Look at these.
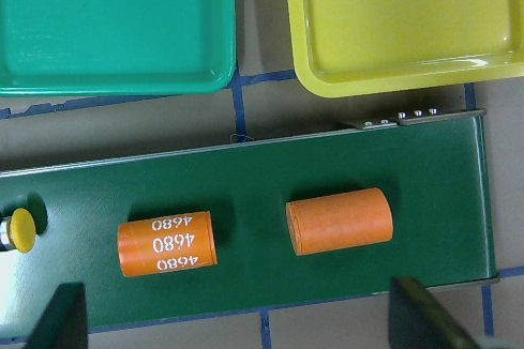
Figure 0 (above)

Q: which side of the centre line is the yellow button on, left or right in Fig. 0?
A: left
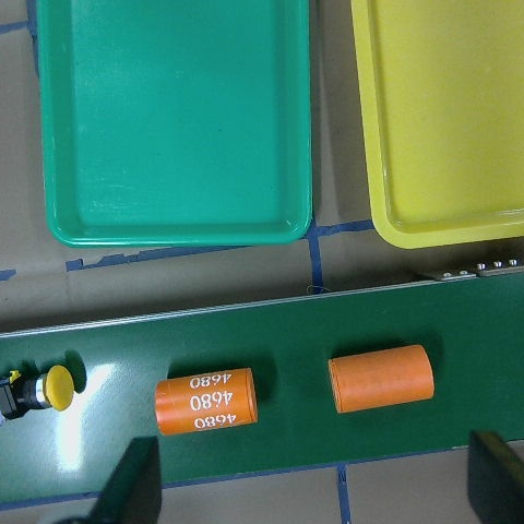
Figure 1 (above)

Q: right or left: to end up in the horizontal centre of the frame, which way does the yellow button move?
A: right
